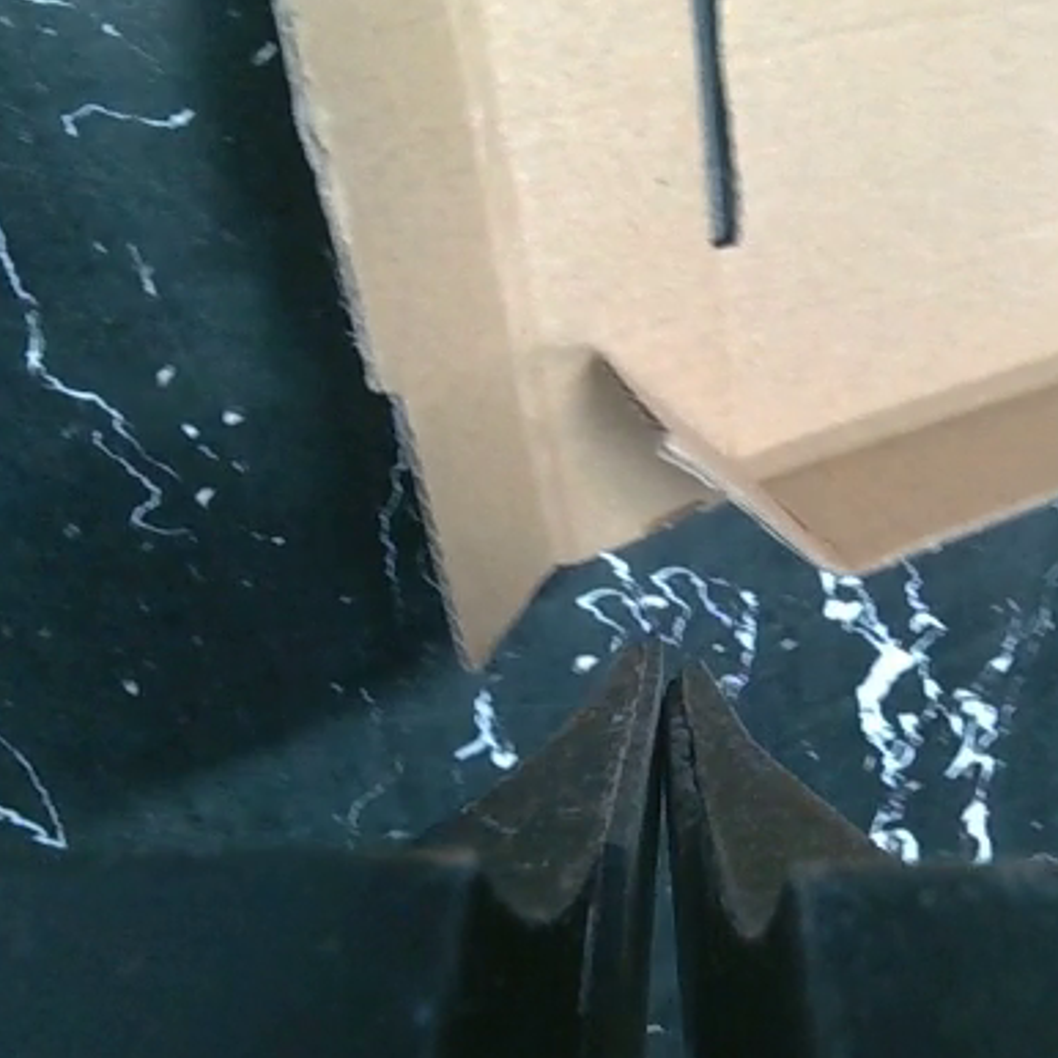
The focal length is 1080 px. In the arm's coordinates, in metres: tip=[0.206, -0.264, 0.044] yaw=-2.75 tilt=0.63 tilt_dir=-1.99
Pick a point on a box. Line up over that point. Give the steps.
Box: pixel (872, 209)
Going straight down, the gripper lands at: (579, 586)
Gap right in the image ≈ 0.049 m
Gap up in the image ≈ 0.056 m
Image right, in the arm's axes = (cos(yaw), sin(yaw)) = (cos(-2.75), sin(-2.75)) = (-0.924, -0.382)
Image up, in the arm's axes = (-sin(yaw), cos(yaw)) = (0.382, -0.924)
Move = gap right · image right + gap up · image up = 0.049 · (-0.924, -0.382) + 0.056 · (0.382, -0.924) = (-0.024, -0.070) m
Goal = tip + move = (0.206, -0.264) + (-0.024, -0.070) = (0.182, -0.334) m
Distance to move = √((-0.024)² + (-0.070)²) = 0.074 m
Lined up already (within 0.02 m)? 0.074 ≥ 0.02, so no
